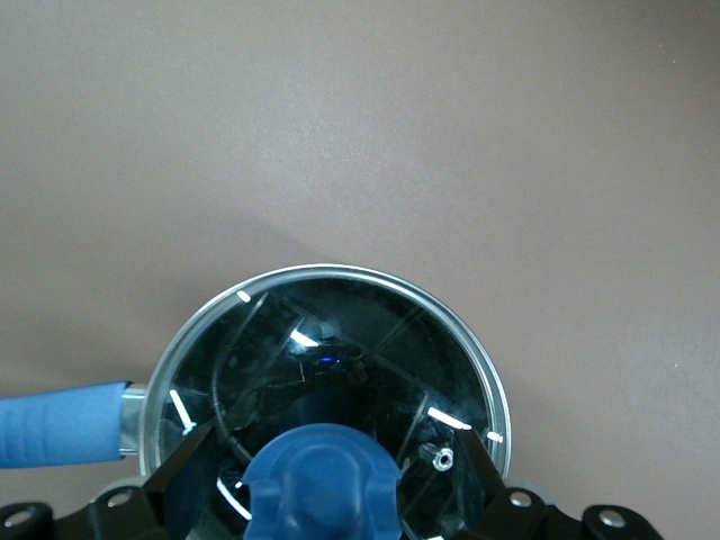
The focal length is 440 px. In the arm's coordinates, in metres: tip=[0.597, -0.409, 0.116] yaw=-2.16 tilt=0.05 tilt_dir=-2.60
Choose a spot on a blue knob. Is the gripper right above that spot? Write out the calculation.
Blue knob: pixel (321, 483)
Spot straight below the gripper: (336, 439)
Offset right in the picture ≈ -0.005 m
Offset up in the picture ≈ -0.011 m
Picture right, in the arm's axes = (cos(yaw), sin(yaw)) = (cos(-2.16), sin(-2.16)) = (-0.556, -0.831)
Picture up, in the arm's axes = (-sin(yaw), cos(yaw)) = (0.831, -0.556)
Move = offset right × picture right + offset up × picture up = -0.005 × (-0.556, -0.831) + (-0.011) × (0.831, -0.556) = (-0.006, 0.010) m
Target = tip + move = (0.597, -0.409) + (-0.006, 0.010) = (0.591, -0.399) m
Distance to move = √((-0.006)² + 0.010²) = 0.012 m
Lined up (within 0.02 m)? 0.012 < 0.02, so yes
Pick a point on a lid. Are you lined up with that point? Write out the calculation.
Lid: pixel (318, 343)
Spot straight below the gripper: (336, 439)
Offset right in the picture ≈ -0.008 m
Offset up in the picture ≈ 0.025 m
Picture right, in the arm's axes = (cos(yaw), sin(yaw)) = (cos(-2.16), sin(-2.16)) = (-0.556, -0.831)
Picture up, in the arm's axes = (-sin(yaw), cos(yaw)) = (0.831, -0.556)
Move = offset right × picture right + offset up × picture up = -0.008 × (-0.556, -0.831) + 0.025 × (0.831, -0.556) = (0.025, -0.007) m
Target = tip + move = (0.597, -0.409) + (0.025, -0.007) = (0.622, -0.416) m
Distance to move = √(0.025² + (-0.007)²) = 0.026 m
Lined up (within 0.02 m)? 0.026 ≥ 0.02, so no
